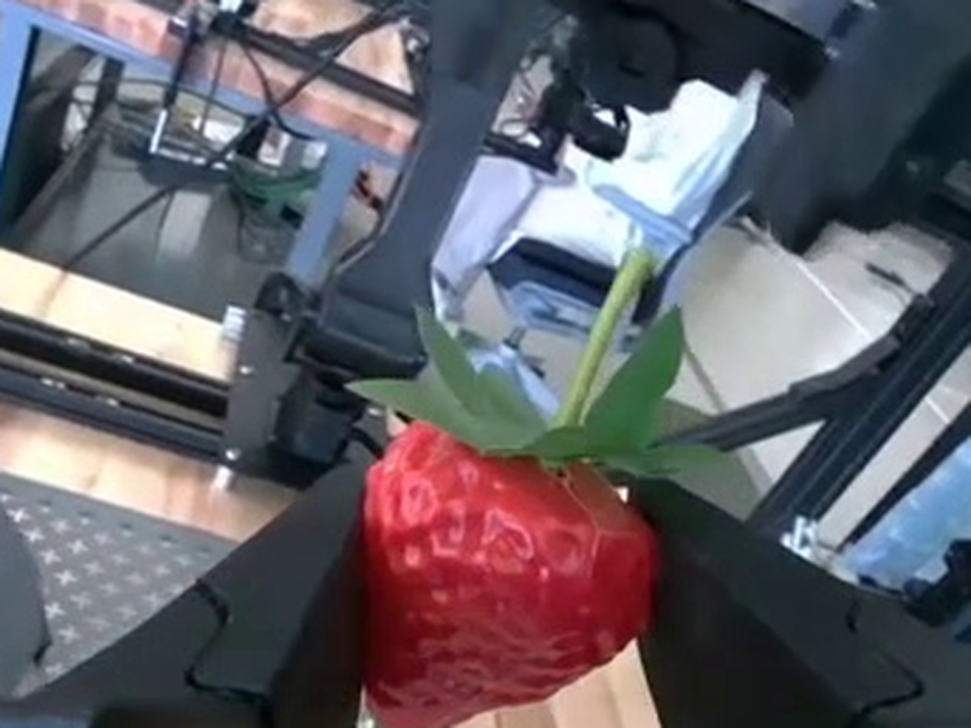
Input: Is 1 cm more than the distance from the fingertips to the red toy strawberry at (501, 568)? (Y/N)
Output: N
